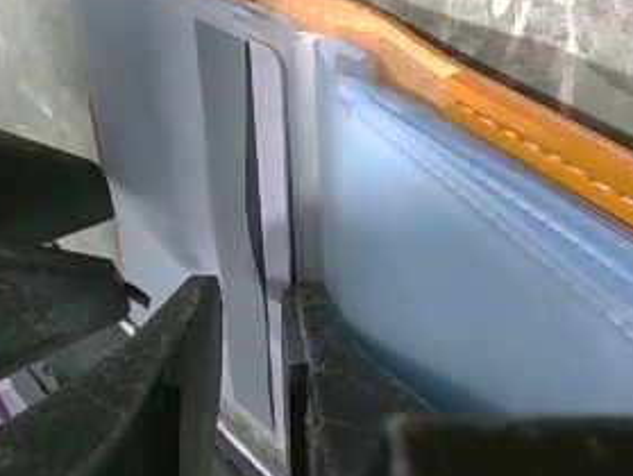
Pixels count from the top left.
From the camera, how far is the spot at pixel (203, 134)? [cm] 14.6
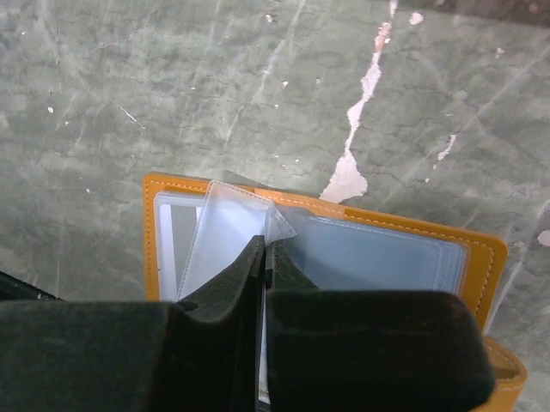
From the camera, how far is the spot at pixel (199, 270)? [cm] 17.3
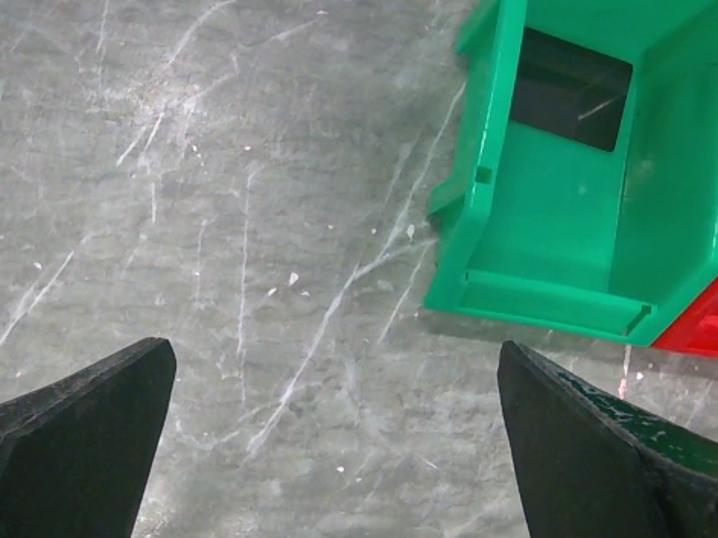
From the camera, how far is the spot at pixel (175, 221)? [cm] 30.4
